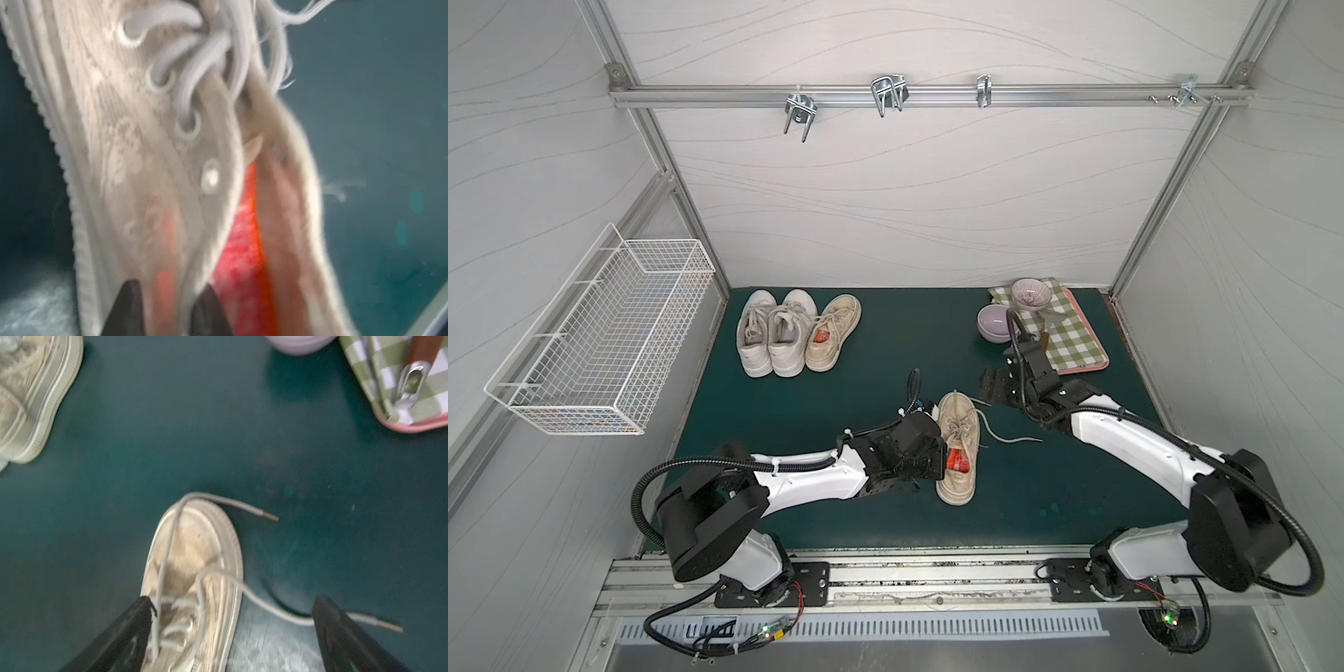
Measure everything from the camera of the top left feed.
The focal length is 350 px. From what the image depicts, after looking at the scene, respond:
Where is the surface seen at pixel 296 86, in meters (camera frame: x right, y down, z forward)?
(0.040, -0.045, 0.209)

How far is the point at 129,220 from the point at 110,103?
1.26 inches

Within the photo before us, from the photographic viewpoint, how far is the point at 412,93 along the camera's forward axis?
28.4 cm

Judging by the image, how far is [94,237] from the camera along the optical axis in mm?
101

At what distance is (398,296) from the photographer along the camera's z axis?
274 mm

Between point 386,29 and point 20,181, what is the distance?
25.6 centimetres

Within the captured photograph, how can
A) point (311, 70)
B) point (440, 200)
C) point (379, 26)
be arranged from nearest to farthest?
point (311, 70)
point (379, 26)
point (440, 200)

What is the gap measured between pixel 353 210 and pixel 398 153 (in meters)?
0.062

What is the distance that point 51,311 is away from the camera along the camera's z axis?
0.442 ft

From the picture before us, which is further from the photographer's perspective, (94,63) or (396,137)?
(396,137)

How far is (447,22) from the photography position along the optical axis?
1.039 feet

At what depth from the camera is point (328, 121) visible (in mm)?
226

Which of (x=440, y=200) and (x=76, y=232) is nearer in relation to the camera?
(x=76, y=232)

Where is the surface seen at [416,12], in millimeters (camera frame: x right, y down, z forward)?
(148, -115, 287)

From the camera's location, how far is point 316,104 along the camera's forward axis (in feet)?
0.721

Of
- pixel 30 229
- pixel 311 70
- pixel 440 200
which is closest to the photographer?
pixel 30 229

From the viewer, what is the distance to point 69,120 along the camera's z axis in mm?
97

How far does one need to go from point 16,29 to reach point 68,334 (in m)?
0.109

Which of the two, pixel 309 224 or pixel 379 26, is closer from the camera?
pixel 309 224

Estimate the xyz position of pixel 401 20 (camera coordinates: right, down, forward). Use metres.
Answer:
(0.131, -0.105, 0.274)

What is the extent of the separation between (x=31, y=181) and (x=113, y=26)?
0.214ft

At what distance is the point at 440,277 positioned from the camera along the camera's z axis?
307 mm
